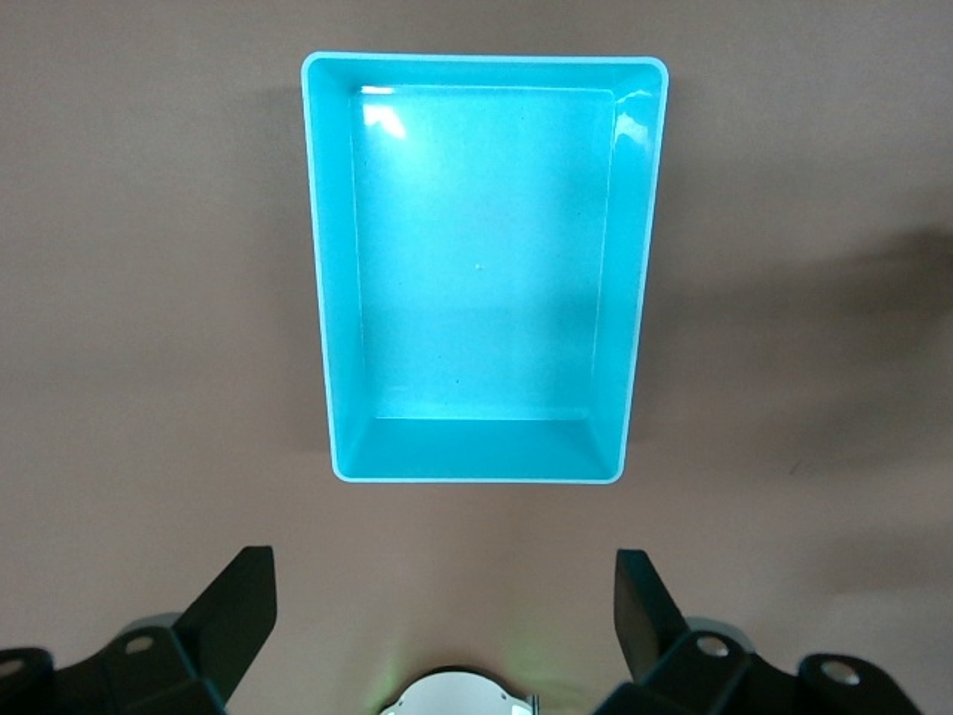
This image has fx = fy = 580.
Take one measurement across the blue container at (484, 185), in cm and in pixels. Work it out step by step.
Real size ≈ 24.2 cm
Opposite edges: (318, 266), (646, 272)
Apparent size = √((646 − 318)² + (272 − 266)²) = 328 px
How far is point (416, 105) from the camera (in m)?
0.47
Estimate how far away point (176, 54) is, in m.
0.46
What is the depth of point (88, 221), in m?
0.50
